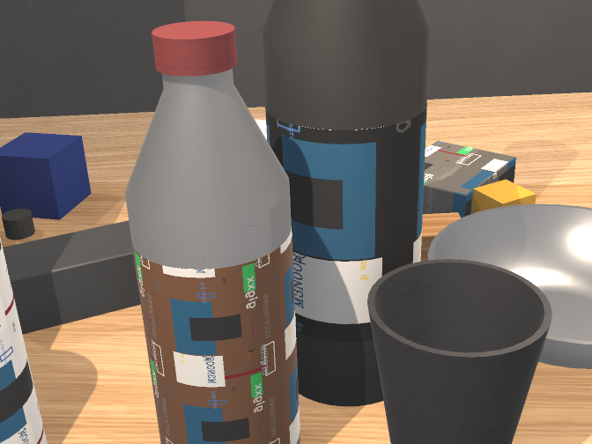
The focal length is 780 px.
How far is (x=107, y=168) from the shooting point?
70.7 centimetres

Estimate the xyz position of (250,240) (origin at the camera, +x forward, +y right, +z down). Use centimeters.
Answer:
(29.0, -1.7, 0.7)

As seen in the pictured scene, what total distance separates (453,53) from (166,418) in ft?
2.490

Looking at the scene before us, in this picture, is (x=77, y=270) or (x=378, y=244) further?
(x=77, y=270)

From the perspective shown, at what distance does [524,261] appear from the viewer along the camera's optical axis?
501 mm

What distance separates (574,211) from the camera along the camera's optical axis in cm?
50.3

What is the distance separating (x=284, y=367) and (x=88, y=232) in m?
0.227

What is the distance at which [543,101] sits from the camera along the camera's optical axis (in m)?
0.838

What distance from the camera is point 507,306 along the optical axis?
36.1 cm

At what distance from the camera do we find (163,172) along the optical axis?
0.284 metres

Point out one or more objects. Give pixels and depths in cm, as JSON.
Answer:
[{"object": "bottle", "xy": [213, 253], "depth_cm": 28.7}, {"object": "cap", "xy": [18, 224], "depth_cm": 58.0}, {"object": "block", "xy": [72, 276], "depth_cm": 46.8}, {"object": "bowl", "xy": [590, 278], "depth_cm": 48.8}]

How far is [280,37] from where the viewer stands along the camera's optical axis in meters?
0.331

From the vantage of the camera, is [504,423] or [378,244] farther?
[378,244]

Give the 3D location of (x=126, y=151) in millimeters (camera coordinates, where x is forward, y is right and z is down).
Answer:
(744, -161, -67)

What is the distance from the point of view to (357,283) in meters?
0.368

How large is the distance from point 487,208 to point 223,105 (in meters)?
0.318

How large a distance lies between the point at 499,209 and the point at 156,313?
0.276m
